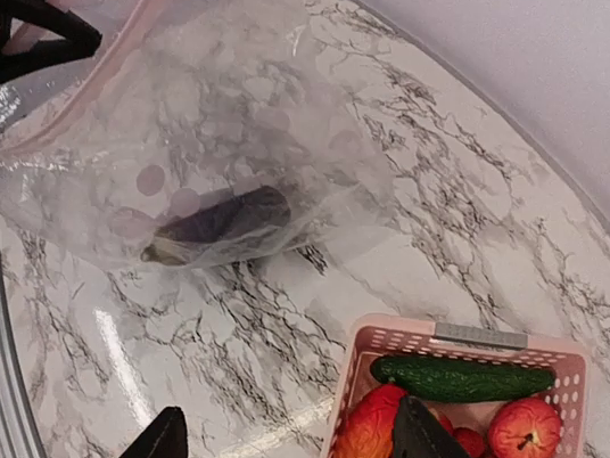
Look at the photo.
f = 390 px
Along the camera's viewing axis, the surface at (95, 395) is 358 millimetres out.
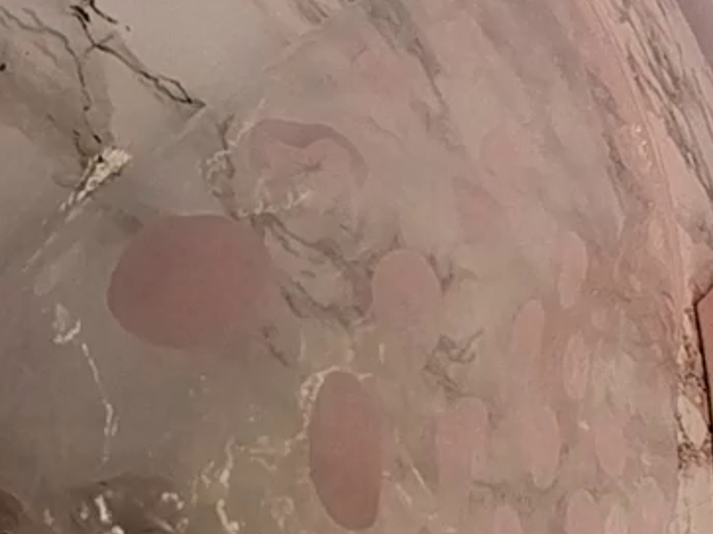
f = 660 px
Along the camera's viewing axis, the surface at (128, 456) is 135 millimetres out.
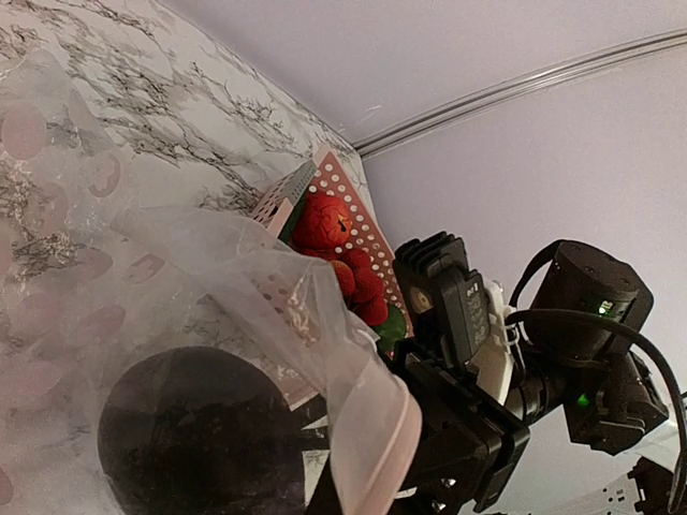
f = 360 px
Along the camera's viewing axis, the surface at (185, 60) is 327 millimetres out.
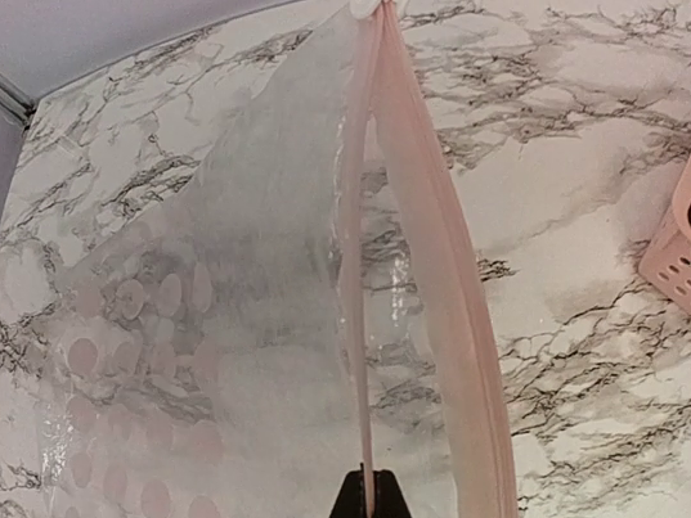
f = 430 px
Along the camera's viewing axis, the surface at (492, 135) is 298 millimetres out.
